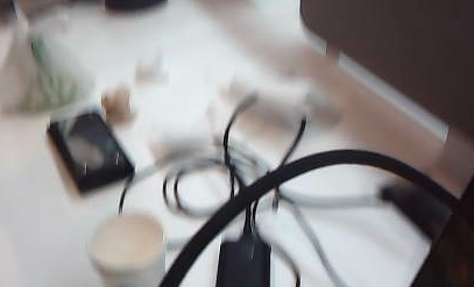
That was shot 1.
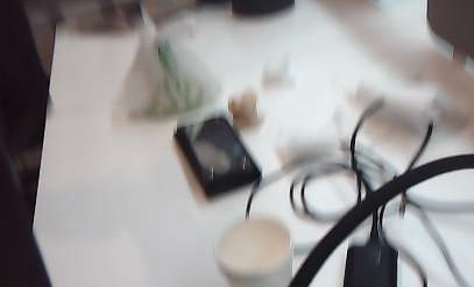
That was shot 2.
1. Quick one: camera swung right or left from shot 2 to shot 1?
right
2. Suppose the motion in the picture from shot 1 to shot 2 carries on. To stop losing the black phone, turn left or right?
right
